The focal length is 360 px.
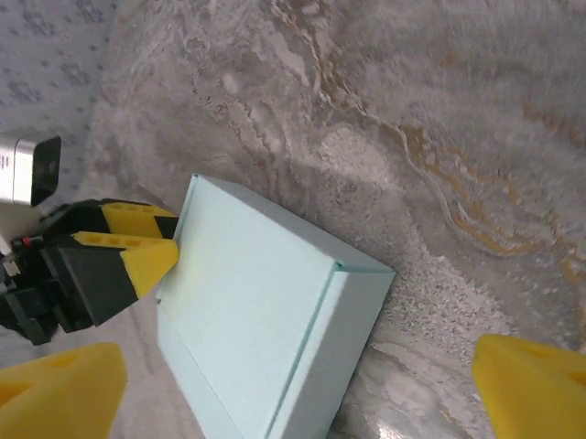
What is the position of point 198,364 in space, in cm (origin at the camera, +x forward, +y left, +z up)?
(21.6, 5.8, -8.8)

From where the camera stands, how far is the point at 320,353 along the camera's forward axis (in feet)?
0.509

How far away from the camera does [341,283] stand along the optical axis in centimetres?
14.8

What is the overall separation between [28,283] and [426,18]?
0.912ft

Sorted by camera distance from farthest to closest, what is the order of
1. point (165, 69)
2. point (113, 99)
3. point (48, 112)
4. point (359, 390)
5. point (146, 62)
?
point (48, 112) → point (113, 99) → point (146, 62) → point (165, 69) → point (359, 390)

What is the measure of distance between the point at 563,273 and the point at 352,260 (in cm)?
7.9

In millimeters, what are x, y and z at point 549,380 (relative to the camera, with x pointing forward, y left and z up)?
(67, -48, -30)

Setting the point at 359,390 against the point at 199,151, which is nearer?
the point at 359,390

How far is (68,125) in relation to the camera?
64.3cm

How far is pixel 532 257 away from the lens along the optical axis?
0.454 feet

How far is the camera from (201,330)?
0.218 m

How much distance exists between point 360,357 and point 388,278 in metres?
0.046

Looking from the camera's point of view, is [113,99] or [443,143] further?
[113,99]

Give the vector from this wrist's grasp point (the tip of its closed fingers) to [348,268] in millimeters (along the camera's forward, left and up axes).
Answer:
(57, -22, 15)

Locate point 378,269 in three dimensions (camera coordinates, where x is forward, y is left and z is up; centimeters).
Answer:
(16.7, -3.9, -2.3)

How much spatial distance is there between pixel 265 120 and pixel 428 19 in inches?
5.13

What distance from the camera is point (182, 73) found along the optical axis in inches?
15.23

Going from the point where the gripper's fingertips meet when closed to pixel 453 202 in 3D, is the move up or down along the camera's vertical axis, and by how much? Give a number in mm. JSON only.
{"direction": "up", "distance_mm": 43}

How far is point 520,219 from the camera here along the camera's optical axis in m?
0.143

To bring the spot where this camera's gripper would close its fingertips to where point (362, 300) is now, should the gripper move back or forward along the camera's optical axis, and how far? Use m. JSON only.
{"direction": "forward", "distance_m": 0.069}

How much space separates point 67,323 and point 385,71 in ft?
0.824

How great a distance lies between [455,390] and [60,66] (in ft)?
2.471

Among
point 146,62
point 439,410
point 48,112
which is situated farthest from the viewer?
point 48,112

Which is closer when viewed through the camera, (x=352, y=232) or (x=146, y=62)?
(x=352, y=232)

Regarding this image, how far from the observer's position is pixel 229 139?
303 millimetres

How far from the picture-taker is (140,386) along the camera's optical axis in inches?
14.05

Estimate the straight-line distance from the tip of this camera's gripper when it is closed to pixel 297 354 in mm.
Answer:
68
